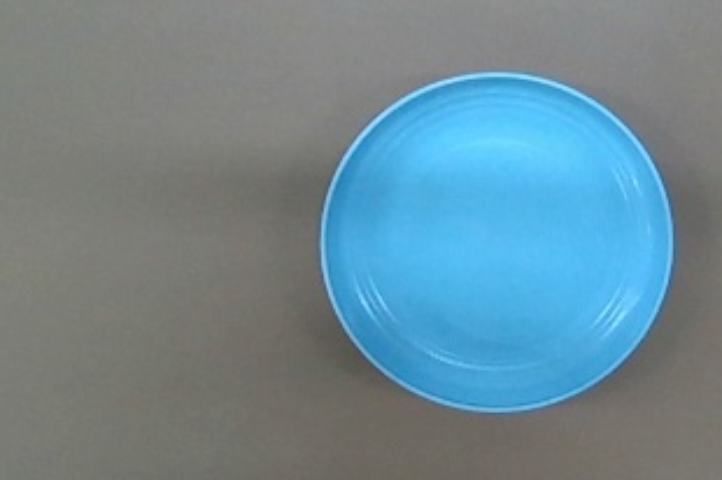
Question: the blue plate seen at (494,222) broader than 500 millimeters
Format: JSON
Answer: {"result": false}

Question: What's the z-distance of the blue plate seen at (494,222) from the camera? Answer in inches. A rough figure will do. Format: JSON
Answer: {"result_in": 21}

